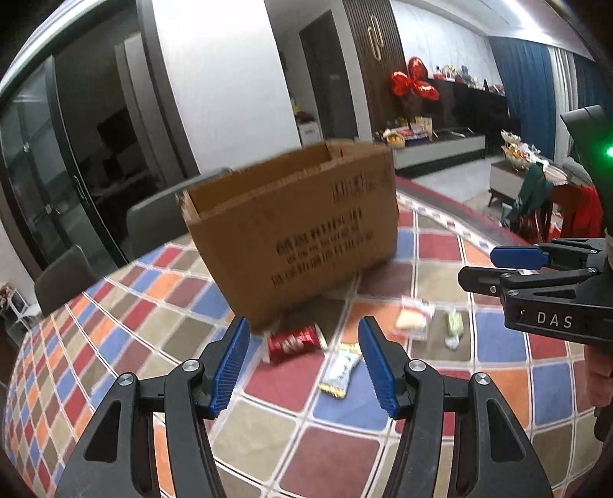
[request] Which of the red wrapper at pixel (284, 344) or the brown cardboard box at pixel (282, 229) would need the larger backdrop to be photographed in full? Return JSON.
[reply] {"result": "the brown cardboard box"}
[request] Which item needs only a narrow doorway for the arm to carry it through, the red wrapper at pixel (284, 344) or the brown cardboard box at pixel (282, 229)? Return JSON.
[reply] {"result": "the red wrapper"}
